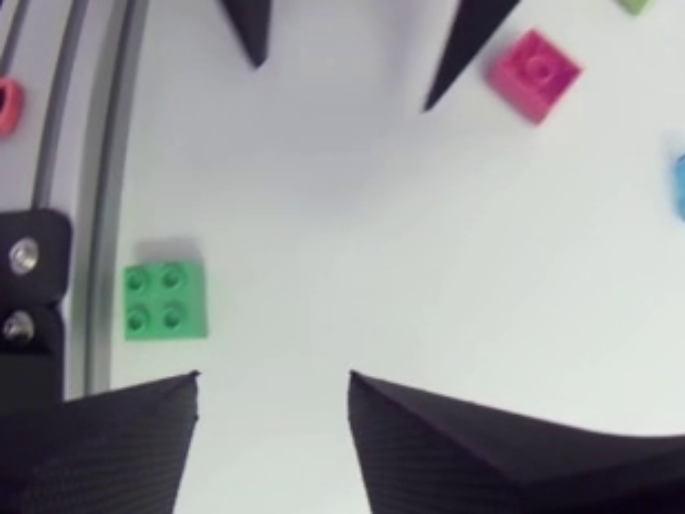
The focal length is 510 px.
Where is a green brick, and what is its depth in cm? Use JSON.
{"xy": [162, 286], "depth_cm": 20.2}
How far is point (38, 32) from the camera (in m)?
0.22
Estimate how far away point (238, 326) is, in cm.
21.6
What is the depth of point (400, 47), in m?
0.23
